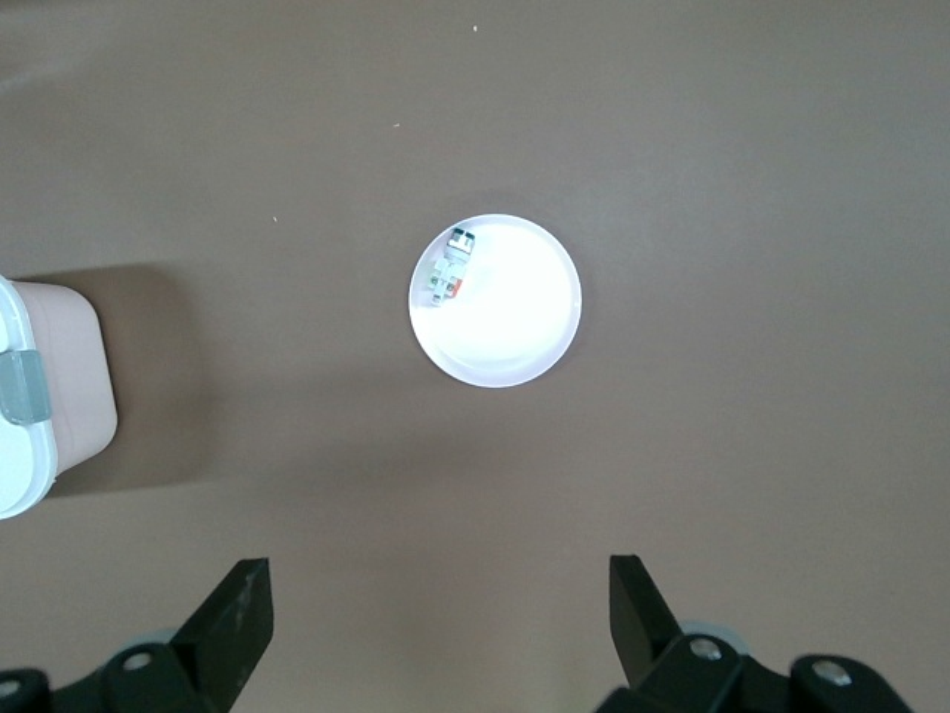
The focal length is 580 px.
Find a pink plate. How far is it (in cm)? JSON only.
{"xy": [512, 336], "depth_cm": 63.0}
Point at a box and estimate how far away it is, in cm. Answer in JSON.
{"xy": [39, 401], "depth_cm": 50.7}
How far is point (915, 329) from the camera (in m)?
0.61
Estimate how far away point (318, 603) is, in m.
0.69
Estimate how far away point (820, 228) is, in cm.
60.6
